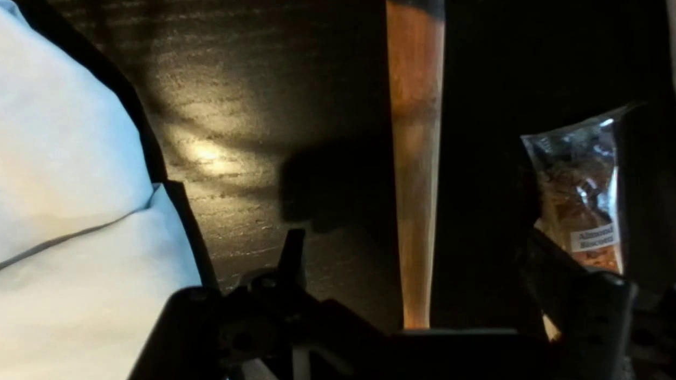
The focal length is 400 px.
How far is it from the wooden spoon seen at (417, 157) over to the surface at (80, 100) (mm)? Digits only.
136
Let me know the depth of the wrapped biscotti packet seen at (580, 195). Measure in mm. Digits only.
170
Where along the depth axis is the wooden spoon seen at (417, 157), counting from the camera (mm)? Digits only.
176
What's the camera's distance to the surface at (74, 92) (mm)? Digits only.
149
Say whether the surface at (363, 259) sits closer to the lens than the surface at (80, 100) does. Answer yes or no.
No.
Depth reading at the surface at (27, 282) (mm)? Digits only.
158
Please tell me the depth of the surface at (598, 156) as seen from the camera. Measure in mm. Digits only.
168
